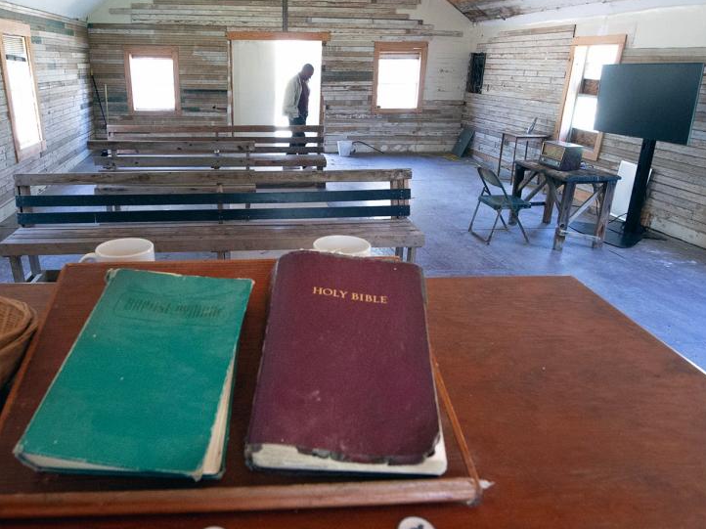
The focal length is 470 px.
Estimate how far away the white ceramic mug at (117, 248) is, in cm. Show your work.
Opposite edges: (80, 258), (155, 257)
Real span ≈ 18.5 cm
Span in pixels = √((155 − 80)² + (258 − 257)²) = 75 px
Distance from the camera = focal length × real span / span in pixels = 470 × 18.5 / 75 = 115.9 cm
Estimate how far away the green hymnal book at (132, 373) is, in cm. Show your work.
Opposite edges: (15, 445), (226, 444)
Real span ≈ 27.2 cm
Span in pixels = √((226 − 15)² + (445 − 444)²) = 211 px
Distance from the camera = focal length × real span / span in pixels = 470 × 27.2 / 211 = 60.6 cm
